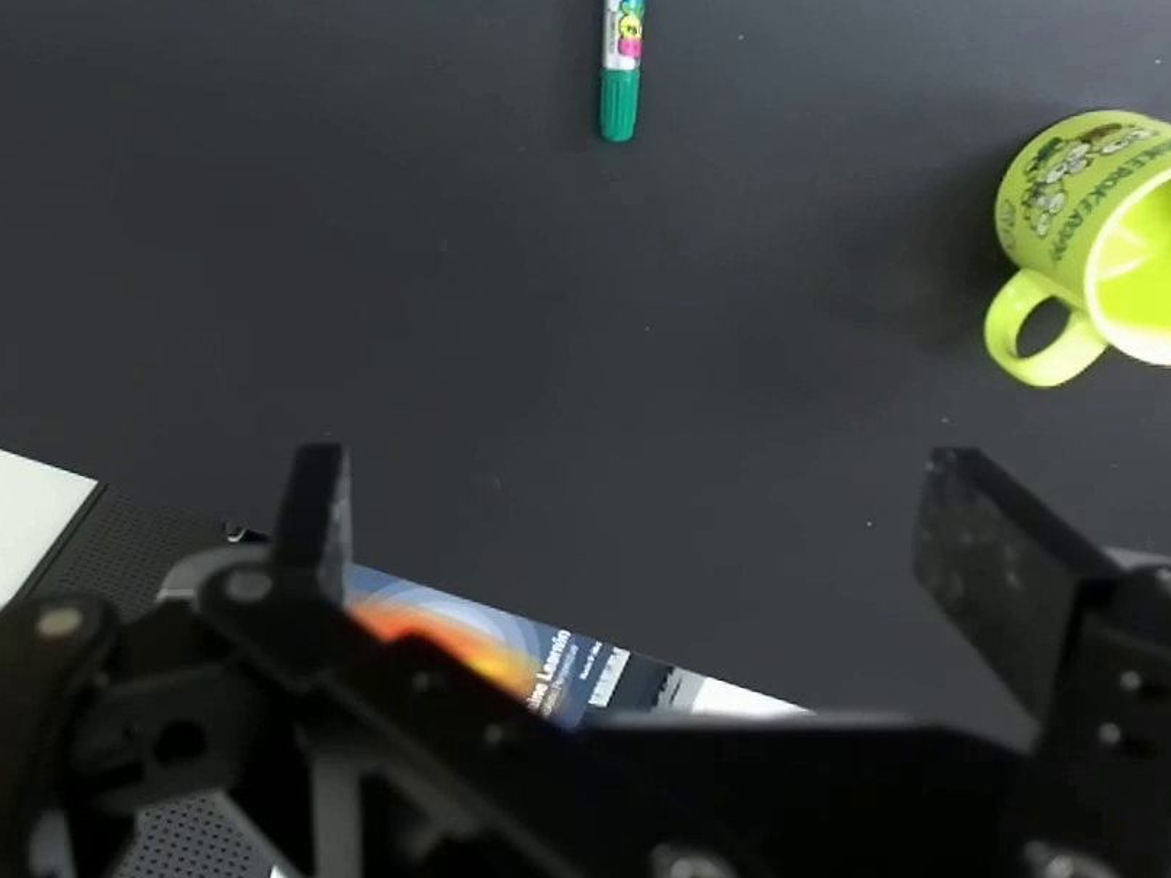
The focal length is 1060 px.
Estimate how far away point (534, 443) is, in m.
0.575
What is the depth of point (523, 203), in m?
0.524
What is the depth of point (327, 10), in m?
0.495
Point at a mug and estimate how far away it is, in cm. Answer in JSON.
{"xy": [1161, 247], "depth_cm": 48.5}
